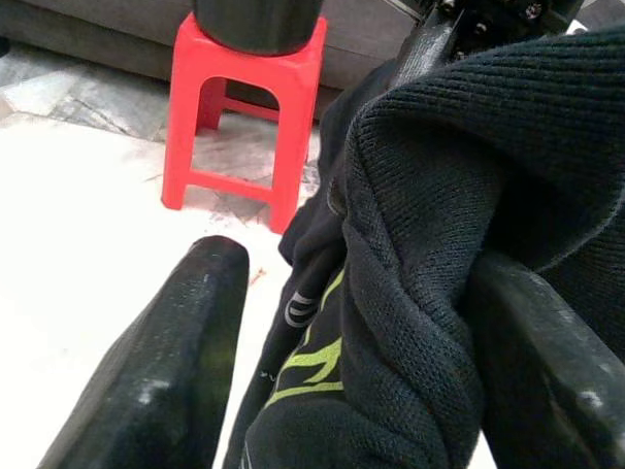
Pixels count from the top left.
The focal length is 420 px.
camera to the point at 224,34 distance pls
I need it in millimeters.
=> About 730 millimeters from the camera.
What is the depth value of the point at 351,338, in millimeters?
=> Roughly 80 millimeters.
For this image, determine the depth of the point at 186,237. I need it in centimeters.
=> Estimated at 90.6 centimeters.
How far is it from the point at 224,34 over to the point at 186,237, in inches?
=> That's roughly 16.4 inches.
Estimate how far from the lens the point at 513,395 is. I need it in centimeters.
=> Roughly 6.6 centimeters from the viewpoint.
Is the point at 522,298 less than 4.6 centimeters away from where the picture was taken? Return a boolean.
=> false
